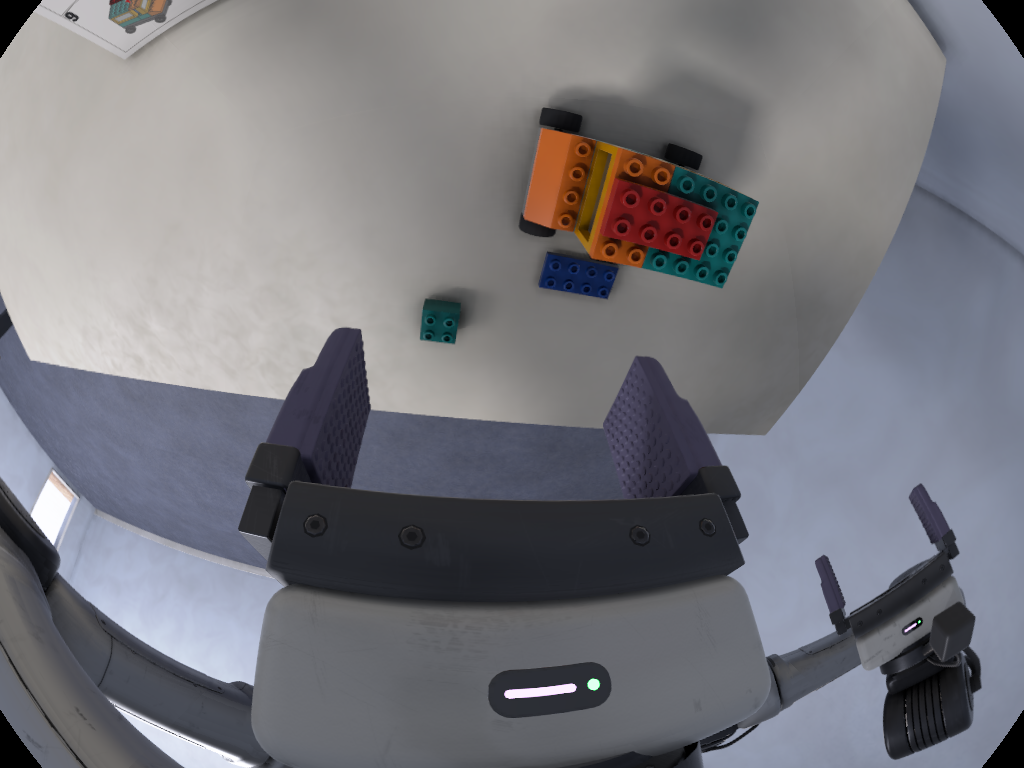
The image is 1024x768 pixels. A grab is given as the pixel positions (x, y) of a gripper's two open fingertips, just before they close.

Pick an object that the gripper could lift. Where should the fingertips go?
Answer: [[410, 314], [470, 322]]

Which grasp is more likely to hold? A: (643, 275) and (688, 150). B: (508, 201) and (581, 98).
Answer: A

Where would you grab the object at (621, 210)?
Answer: [[624, 270], [664, 142]]

